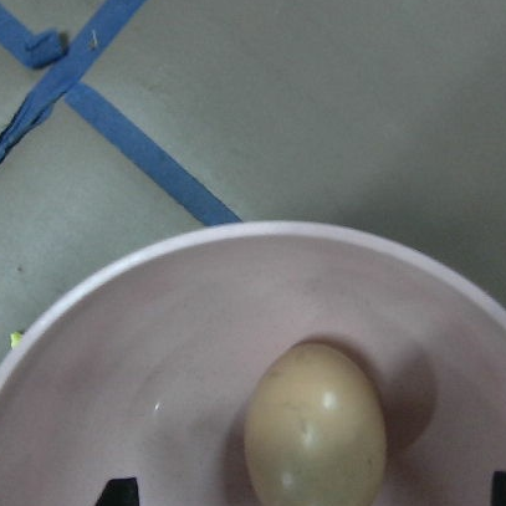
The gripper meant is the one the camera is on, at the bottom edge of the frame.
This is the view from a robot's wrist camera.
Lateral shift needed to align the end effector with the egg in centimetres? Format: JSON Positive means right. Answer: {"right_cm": 0.1}
